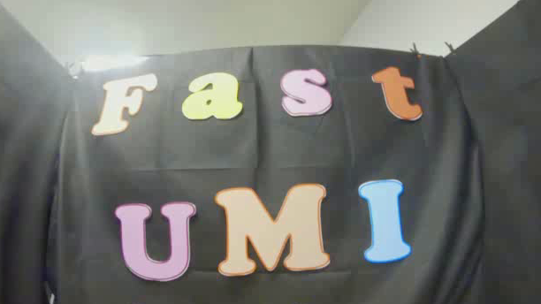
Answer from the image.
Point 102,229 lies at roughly 36.0 inches from the camera.
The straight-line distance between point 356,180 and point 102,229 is 37.7 inches.
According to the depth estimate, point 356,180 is 38.8 inches from the camera.
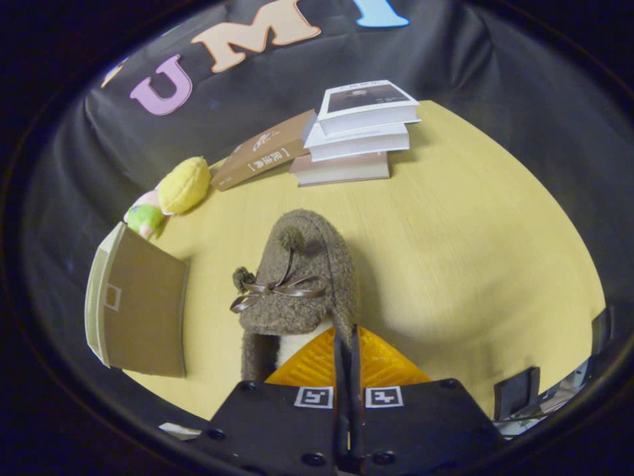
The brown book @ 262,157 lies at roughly 15.6 inches from the camera.
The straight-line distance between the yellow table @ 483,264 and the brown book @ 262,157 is 16.8 inches.
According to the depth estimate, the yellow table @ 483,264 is 7.9 inches from the camera.
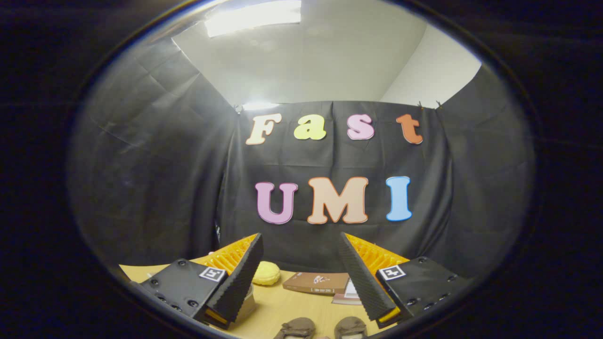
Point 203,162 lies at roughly 35.2 inches from the camera.
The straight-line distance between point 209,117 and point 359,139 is 44.1 inches.
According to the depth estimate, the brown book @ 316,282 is 20.2 inches from the camera.
